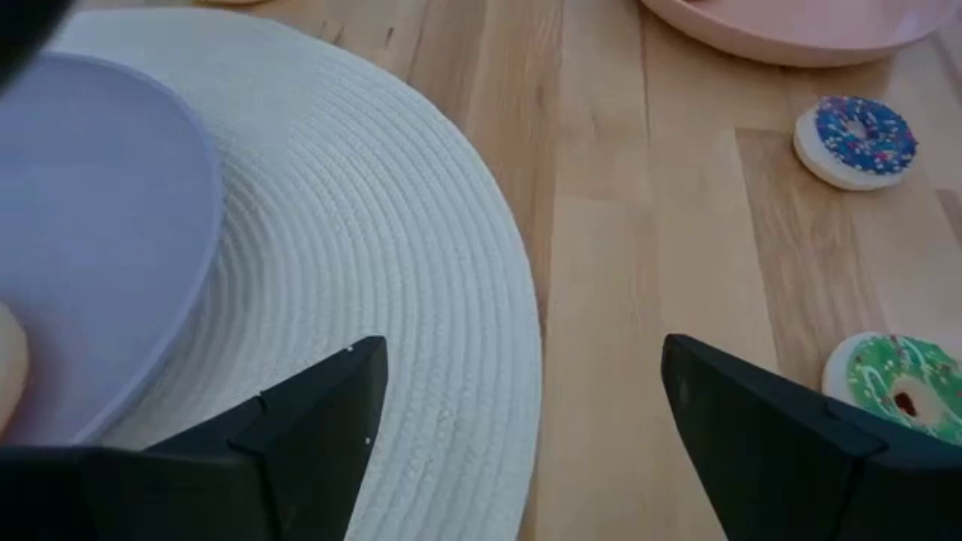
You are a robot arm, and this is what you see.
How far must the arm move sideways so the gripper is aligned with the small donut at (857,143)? 15.3 centimetres right.
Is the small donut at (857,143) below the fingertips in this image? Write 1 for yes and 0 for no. 0.
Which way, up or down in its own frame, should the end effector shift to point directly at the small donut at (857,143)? Up.
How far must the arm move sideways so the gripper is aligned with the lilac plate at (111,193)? 16.0 centimetres left.
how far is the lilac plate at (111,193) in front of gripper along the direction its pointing About 9.6 centimetres.
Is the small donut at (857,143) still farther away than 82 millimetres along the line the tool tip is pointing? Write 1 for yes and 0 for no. 1
